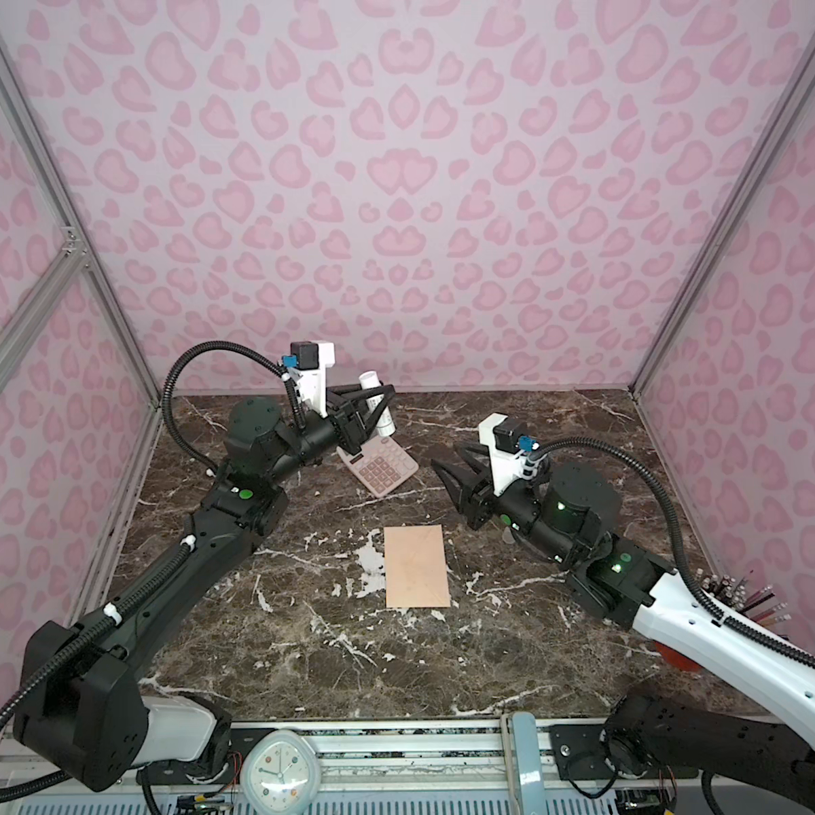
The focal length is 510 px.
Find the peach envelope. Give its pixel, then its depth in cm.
(417, 575), 92.9 cm
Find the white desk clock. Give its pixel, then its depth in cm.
(281, 775), 70.4 cm
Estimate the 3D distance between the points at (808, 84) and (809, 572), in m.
0.744
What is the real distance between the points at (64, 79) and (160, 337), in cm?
49.6
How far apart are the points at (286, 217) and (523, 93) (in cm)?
44.4
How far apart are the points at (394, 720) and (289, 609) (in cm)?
24.7
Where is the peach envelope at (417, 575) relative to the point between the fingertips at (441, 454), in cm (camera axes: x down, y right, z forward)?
23.1, -1.0, 24.0
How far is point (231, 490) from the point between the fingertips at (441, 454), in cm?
27.8
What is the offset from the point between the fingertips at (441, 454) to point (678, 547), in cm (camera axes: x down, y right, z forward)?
7.7, 19.0, -21.8
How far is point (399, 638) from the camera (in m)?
0.862
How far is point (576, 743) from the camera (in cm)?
75.6
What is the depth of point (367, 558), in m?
0.958
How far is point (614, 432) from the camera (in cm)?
115.2
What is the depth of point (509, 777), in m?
0.725
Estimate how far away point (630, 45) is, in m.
0.756
